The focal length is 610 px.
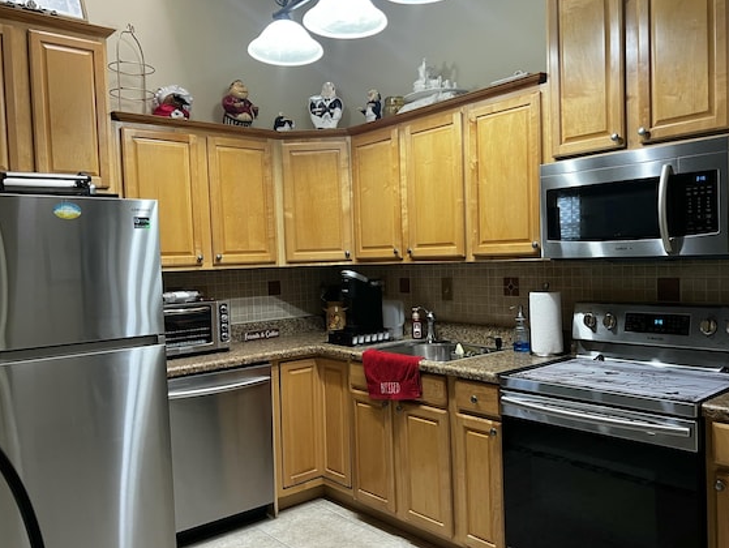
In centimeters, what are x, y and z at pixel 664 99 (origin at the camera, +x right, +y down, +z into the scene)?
(106, -62, 212)

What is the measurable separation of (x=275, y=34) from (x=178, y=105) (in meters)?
0.91

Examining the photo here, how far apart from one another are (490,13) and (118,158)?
6.70ft

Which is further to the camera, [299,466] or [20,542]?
[299,466]

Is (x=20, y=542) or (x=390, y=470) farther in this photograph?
(x=390, y=470)

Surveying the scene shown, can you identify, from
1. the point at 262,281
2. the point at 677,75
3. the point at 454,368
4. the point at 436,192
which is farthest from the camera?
the point at 262,281

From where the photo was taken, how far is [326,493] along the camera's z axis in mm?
3538

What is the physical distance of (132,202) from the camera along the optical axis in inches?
102

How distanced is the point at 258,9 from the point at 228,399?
8.22 feet

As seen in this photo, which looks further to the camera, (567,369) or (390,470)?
(390,470)

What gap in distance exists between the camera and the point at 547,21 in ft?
8.11

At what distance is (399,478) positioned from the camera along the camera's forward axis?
9.54 ft

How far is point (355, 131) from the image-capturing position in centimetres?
353

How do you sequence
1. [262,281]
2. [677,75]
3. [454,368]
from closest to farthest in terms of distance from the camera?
[677,75] < [454,368] < [262,281]

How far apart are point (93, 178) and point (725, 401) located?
2667 millimetres

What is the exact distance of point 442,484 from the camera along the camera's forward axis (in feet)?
8.80

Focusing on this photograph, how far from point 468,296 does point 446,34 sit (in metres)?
1.49

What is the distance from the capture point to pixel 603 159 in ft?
7.50

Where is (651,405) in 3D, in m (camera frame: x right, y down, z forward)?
(0.92, 0.42, 1.90)

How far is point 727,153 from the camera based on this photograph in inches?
76.6

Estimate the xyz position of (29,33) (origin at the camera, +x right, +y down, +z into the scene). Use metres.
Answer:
(-1.42, -1.02, 2.62)

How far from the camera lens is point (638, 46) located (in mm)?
2180

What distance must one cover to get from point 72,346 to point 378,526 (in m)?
1.74
